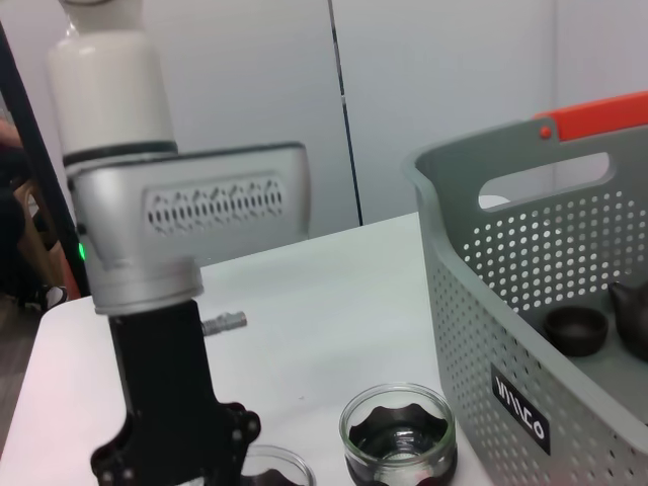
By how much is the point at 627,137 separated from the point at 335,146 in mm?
452

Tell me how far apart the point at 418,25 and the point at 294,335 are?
1.511 feet

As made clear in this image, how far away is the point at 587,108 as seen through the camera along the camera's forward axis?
0.46 m

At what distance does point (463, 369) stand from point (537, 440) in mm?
90

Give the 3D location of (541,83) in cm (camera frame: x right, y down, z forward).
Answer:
(29.3, -22.7, 86.0)

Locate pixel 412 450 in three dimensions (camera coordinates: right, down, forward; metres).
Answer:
(0.058, 0.142, 0.432)

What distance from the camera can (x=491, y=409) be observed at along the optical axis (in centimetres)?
36.0

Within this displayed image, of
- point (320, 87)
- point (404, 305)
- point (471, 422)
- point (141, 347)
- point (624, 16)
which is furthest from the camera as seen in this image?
point (320, 87)

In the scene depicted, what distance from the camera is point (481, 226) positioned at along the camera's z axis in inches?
18.37

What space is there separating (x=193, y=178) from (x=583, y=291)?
36.8 centimetres

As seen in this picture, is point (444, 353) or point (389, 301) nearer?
point (444, 353)

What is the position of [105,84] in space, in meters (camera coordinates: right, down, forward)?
(-0.103, -0.075, 0.285)

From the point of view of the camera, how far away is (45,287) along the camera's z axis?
2.37 meters

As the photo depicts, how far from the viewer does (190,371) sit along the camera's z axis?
1.027 ft

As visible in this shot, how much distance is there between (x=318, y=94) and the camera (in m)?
0.83

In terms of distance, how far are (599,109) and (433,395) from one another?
9.58 inches

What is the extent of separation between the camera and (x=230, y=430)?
0.33 metres

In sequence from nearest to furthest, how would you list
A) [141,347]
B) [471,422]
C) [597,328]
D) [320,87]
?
[141,347] < [471,422] < [597,328] < [320,87]

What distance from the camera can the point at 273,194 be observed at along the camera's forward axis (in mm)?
294

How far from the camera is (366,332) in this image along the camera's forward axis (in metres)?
0.58

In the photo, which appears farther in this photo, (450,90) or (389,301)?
(450,90)

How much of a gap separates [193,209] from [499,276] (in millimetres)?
287
